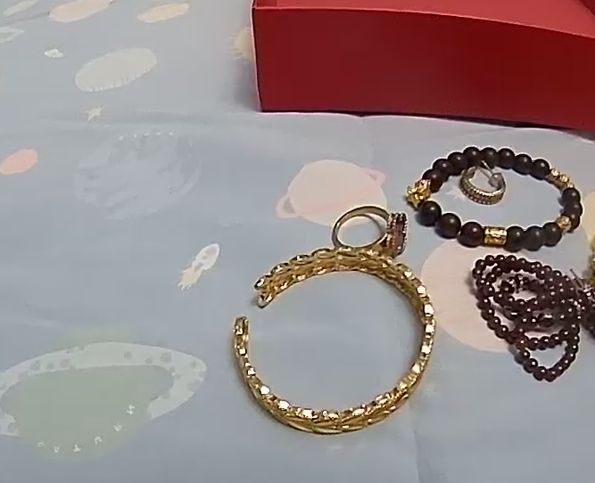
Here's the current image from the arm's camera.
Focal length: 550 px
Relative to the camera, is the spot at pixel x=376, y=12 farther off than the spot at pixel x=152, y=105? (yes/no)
no
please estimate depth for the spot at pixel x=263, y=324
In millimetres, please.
162 mm
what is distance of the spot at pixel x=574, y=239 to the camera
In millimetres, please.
186 mm
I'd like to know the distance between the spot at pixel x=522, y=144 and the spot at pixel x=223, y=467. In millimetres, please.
180 mm
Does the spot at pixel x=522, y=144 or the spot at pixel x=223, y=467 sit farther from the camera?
the spot at pixel x=522, y=144
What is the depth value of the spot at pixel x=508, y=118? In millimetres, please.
232 mm
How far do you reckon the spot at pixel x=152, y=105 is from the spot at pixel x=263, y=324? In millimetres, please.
139 mm
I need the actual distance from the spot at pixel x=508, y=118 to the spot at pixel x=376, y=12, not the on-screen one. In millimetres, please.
78 mm
